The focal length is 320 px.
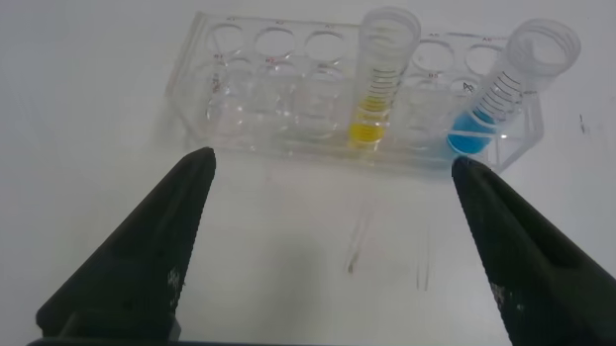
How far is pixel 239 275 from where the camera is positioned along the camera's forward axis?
23.4 cm

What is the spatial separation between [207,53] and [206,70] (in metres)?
0.02

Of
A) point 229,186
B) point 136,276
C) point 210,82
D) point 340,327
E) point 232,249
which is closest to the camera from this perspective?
point 136,276

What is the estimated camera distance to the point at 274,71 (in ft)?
0.91

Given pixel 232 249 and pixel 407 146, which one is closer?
pixel 232 249

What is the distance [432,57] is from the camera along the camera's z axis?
1.009 ft

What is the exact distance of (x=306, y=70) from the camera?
0.875 ft

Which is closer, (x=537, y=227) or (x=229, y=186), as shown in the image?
(x=537, y=227)

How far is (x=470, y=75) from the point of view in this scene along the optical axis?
11.65 inches

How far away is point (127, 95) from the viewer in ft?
1.00

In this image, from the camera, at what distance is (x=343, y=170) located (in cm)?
26.4

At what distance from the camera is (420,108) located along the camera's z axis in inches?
9.96

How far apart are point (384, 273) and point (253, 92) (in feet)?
0.61

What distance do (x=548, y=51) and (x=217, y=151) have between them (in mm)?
232

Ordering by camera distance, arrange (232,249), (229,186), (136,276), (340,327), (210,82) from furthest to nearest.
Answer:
(210,82) > (229,186) > (232,249) > (340,327) > (136,276)

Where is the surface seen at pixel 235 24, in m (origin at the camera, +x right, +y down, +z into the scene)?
(-0.076, -0.155, 0.336)

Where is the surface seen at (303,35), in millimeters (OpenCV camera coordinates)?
(-5, -141, 328)

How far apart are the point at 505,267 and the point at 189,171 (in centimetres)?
9.7

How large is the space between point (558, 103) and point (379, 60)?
0.702 feet

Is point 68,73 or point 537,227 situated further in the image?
point 68,73

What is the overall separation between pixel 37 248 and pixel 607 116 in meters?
0.48

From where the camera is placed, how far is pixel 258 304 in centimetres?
22.5

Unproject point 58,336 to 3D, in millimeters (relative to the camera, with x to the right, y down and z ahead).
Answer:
(-48, 31, 60)
